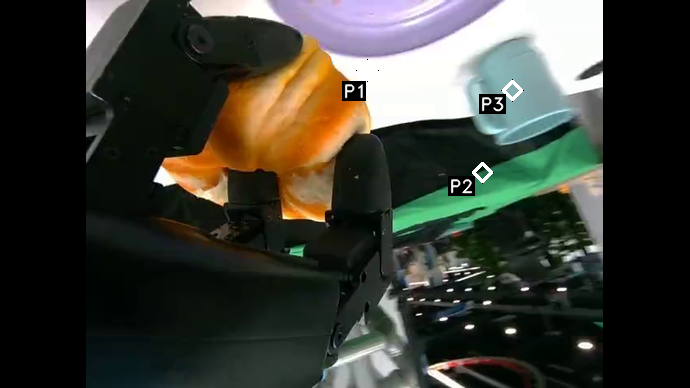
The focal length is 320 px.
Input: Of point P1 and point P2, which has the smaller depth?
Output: point P1
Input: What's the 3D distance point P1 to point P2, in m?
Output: 0.700 meters
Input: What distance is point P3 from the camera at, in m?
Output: 0.332 meters
